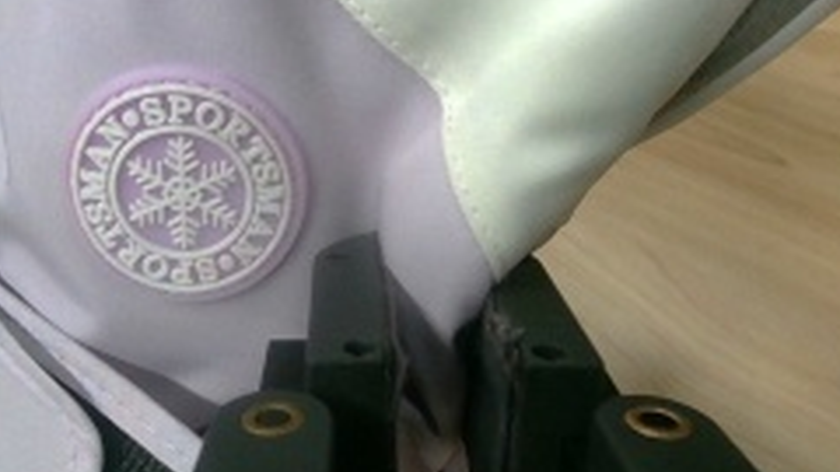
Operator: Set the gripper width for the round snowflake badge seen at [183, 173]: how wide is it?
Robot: 0.026 meters.
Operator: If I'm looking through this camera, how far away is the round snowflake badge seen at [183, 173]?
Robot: 0.083 meters.
